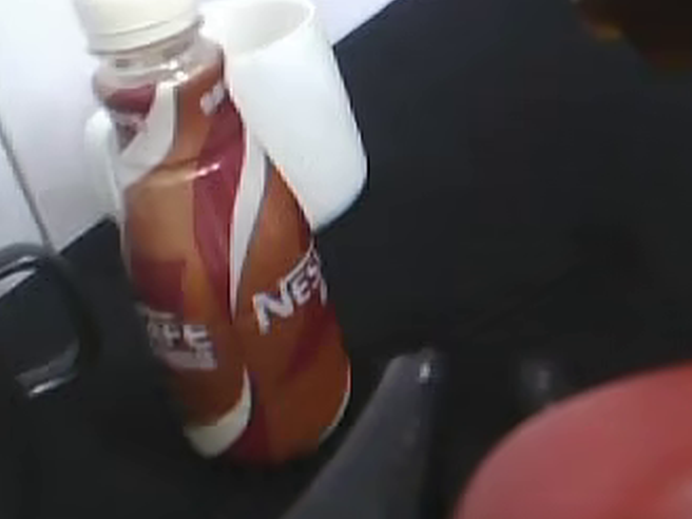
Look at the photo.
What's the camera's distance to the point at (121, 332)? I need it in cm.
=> 43.2 cm
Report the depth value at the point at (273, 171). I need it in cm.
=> 32.3 cm
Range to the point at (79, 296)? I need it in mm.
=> 368 mm
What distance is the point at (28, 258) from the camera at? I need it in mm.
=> 355 mm
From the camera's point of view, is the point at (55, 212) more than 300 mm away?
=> Yes
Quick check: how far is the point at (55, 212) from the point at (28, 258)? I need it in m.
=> 0.145 m
